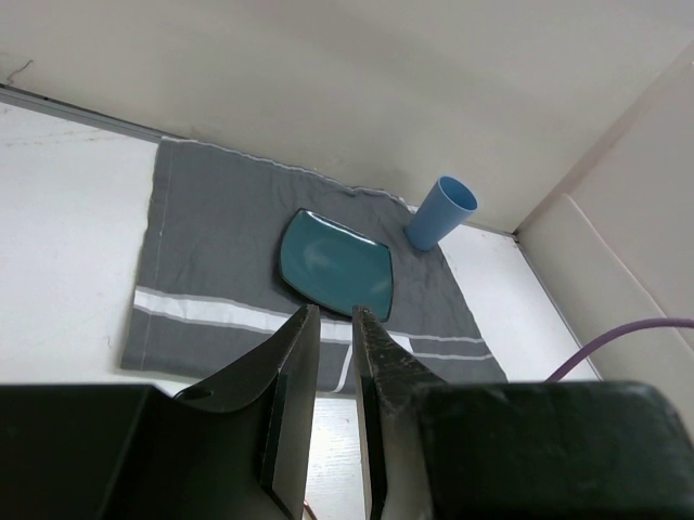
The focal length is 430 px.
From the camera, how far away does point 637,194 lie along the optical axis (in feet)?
2.802

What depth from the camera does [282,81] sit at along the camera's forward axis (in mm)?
663

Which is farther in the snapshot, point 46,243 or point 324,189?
point 324,189

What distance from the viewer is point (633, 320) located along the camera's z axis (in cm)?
82.3

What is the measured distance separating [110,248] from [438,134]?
596 mm

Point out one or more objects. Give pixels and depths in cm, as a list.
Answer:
- plate [336, 263]: 63.6 cm

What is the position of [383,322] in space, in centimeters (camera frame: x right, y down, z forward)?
(4.8, 8.1, 61.6)

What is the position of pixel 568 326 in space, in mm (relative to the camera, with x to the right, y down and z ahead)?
(463, 128, 891)

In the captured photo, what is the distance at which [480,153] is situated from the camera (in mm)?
868

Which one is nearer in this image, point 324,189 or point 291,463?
point 291,463

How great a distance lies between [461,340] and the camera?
0.676m

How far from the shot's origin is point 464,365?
25.40 inches

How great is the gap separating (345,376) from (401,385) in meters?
0.456

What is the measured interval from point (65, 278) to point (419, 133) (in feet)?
2.014

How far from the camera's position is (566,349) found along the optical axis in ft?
2.702

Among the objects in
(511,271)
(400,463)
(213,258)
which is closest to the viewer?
(400,463)

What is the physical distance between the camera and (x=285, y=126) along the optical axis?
2.362 feet

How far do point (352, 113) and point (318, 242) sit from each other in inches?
9.79
